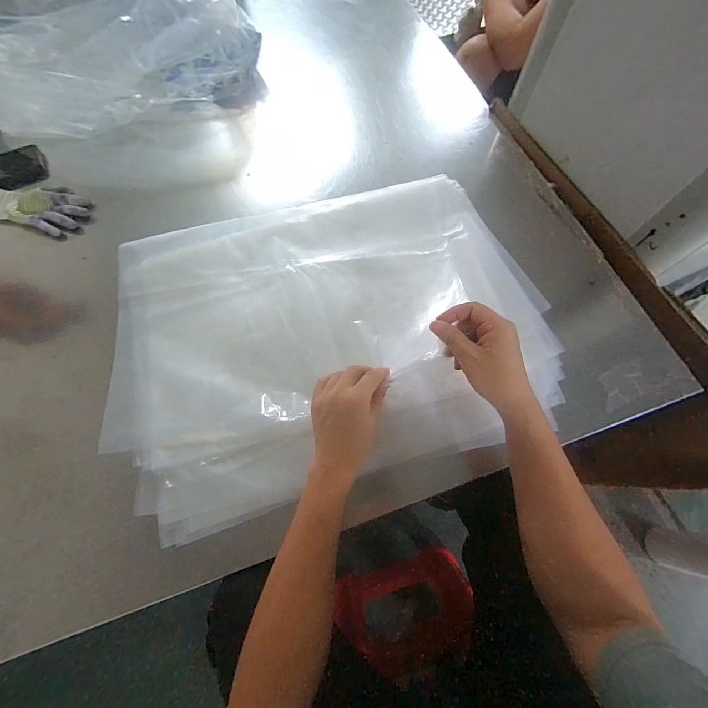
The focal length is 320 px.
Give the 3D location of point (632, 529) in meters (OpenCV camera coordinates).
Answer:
(1.012, 0.637, 1.174)

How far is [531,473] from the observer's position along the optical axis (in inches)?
13.57

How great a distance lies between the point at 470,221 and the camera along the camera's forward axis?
57.9 centimetres

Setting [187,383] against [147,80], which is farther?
[147,80]

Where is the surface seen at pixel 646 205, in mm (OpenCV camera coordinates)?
(460, -234, 510)

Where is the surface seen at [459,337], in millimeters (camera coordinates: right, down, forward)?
(118, -19, 362)

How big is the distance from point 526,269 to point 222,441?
0.589m

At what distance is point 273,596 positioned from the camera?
0.330 m

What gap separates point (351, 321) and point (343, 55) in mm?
836

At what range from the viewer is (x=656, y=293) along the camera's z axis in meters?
0.534

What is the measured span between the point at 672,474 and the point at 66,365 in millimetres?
1071

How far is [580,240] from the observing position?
1.875 feet

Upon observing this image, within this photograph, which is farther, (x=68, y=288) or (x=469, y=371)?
(x=68, y=288)

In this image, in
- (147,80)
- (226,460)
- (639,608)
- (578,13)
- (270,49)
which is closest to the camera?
(639,608)

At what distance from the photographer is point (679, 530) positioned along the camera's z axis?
109.3 centimetres

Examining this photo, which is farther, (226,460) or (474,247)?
(474,247)

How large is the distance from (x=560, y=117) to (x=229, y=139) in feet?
2.215

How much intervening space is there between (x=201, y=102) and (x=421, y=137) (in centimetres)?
54.4

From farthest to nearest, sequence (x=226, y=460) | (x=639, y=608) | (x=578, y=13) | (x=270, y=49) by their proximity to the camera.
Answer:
(x=270, y=49) > (x=578, y=13) > (x=226, y=460) > (x=639, y=608)

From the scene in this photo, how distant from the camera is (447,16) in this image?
1474 mm

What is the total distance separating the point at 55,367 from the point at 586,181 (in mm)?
990

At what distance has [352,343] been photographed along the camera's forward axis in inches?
19.74

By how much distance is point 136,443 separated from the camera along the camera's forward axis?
45.8 cm
